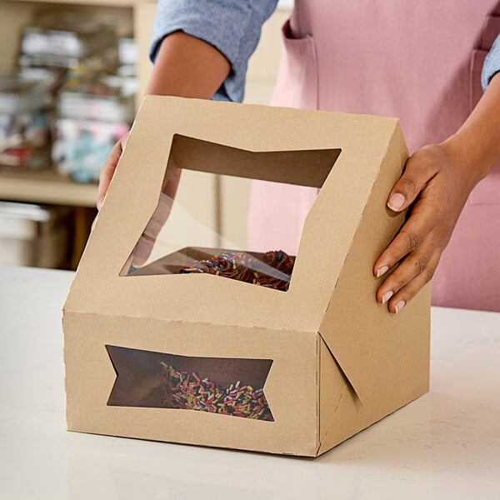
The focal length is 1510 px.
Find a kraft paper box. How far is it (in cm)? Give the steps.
Pixel: (236, 324)
Opposite edges: (128, 434), (386, 119)
Size in the image = √((386 - 128)² + (434 - 119)²) = 407 px
Real size ≈ 38.0 cm
Distance = focal length × real size / size in the image = 1510 × 38.0 / 407 = 141.0 cm
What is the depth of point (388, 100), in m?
2.010
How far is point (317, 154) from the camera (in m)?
1.450
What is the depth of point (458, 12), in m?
1.944
